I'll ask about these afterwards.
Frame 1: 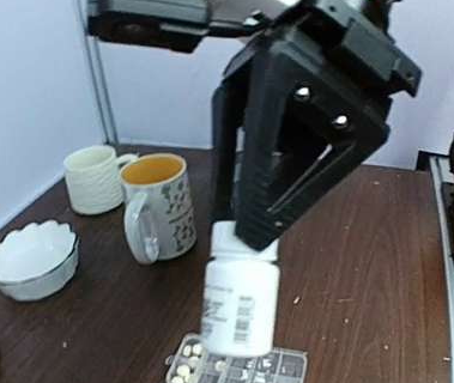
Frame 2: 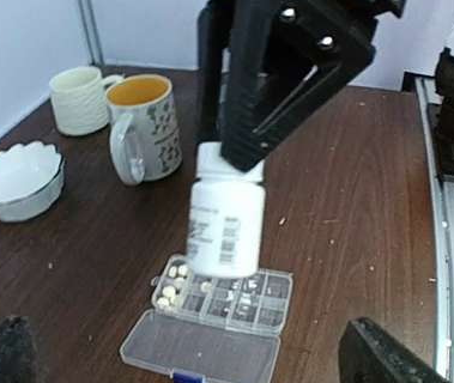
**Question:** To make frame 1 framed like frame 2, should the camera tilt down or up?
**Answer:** down

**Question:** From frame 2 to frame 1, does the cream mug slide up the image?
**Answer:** no

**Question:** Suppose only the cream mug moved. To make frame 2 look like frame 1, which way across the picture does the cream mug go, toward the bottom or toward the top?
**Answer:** toward the bottom

